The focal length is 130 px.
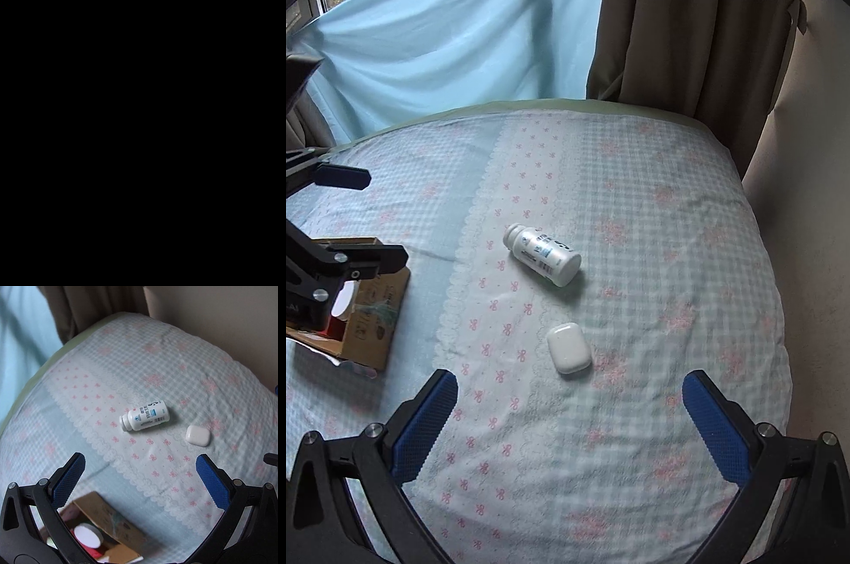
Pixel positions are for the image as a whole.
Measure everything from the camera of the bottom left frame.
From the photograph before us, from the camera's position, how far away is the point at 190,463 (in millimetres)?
275

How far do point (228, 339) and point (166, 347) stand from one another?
334 millimetres

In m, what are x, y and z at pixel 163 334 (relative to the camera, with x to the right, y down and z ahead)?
(0.087, -0.319, 0.378)

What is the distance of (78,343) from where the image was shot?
0.41 meters

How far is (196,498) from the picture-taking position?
0.25m

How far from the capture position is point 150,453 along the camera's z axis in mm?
291

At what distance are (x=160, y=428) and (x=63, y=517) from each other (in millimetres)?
299

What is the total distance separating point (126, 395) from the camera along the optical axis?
0.33 metres

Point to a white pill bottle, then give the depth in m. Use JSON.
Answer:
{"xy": [144, 418], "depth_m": 0.269}

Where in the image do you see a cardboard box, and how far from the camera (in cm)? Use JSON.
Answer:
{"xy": [107, 525], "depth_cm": 18.6}

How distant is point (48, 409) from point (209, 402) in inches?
18.70

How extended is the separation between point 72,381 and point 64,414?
0.11 metres

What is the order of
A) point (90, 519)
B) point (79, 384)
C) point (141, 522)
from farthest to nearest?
point (79, 384), point (141, 522), point (90, 519)

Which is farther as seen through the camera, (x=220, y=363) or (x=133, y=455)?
(x=220, y=363)

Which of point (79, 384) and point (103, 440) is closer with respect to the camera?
point (103, 440)

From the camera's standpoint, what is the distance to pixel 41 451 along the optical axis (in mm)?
315

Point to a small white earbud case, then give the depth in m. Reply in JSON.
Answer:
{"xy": [197, 435], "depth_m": 0.271}

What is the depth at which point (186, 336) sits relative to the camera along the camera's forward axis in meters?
0.38

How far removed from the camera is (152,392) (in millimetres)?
324

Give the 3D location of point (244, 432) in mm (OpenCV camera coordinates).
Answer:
(280, 25, 264)
